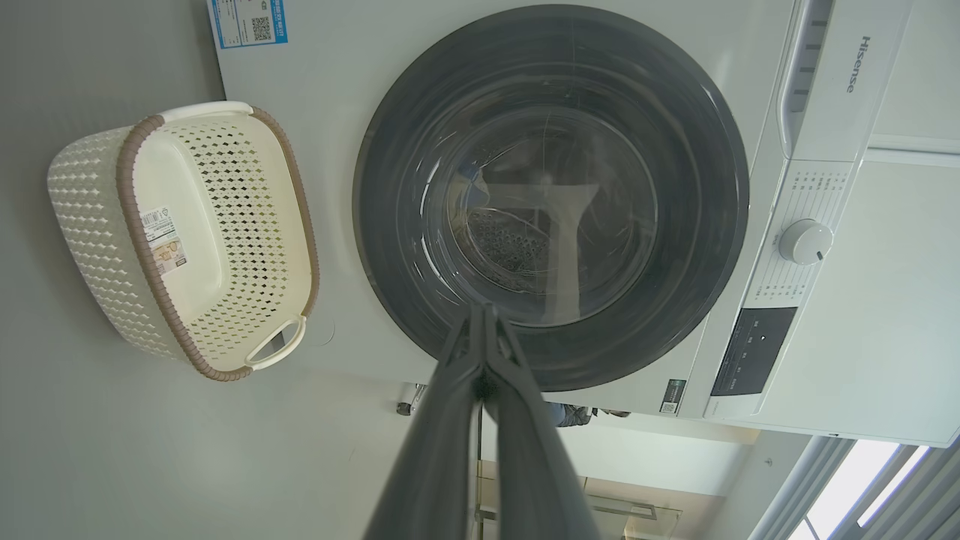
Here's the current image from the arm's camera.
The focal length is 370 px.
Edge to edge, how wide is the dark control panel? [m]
The dark control panel: about 0.066 m.
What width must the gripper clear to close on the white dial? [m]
Maybe 0.052 m.
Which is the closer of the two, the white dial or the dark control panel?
The white dial is closer to the camera.
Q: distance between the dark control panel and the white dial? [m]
approx 0.156 m
